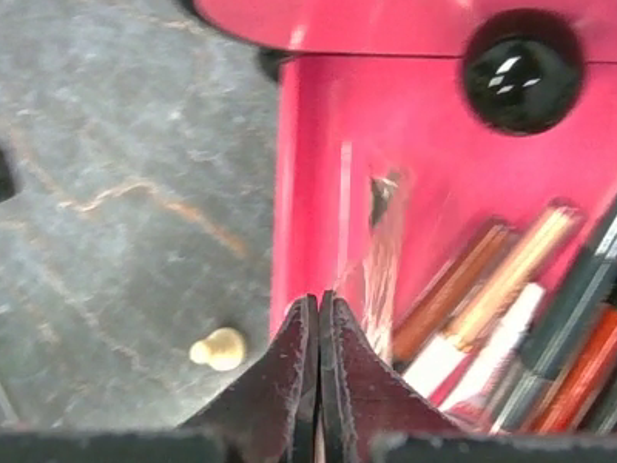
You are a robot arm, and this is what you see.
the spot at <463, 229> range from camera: 25.1 cm.
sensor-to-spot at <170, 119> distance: 37.5 cm.
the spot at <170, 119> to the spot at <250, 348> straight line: 13.5 cm.
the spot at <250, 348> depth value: 34.2 cm.
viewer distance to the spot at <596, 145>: 23.0 cm.
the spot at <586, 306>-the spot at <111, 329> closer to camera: The spot at <586, 306>.
